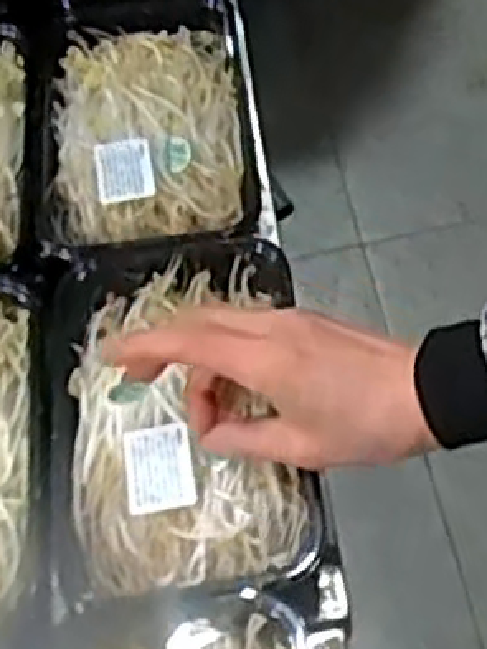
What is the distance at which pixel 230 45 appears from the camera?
0.69 meters

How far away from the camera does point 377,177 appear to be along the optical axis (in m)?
1.68

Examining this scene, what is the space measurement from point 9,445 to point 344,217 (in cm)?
115.0

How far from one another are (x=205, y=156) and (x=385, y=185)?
3.532 ft

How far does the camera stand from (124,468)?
547 millimetres

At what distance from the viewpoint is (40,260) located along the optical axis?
60.8 cm

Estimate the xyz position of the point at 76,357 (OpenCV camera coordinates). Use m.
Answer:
(-0.085, 0.015, 0.588)

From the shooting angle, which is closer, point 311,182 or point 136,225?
point 136,225

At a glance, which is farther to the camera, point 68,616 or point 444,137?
point 444,137

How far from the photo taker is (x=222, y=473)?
0.54 m

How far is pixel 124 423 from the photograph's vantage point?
0.55 metres

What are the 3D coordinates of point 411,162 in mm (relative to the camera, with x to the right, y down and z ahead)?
(263, -252, 1678)

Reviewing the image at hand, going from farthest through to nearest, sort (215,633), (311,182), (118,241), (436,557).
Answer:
(311,182)
(436,557)
(118,241)
(215,633)

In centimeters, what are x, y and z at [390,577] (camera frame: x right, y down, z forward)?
(18.4, 30.7, 139.2)

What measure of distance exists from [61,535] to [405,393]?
0.585ft

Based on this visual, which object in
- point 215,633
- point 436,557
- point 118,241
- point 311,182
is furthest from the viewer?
point 311,182

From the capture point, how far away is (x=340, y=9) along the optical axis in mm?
2032

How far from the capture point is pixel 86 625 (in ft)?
1.73

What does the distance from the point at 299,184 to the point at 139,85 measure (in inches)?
40.63

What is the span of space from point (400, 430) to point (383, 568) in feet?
3.12

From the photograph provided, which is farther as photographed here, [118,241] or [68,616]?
[118,241]

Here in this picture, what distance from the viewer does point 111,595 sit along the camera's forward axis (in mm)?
532

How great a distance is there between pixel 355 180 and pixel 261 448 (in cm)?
121.4
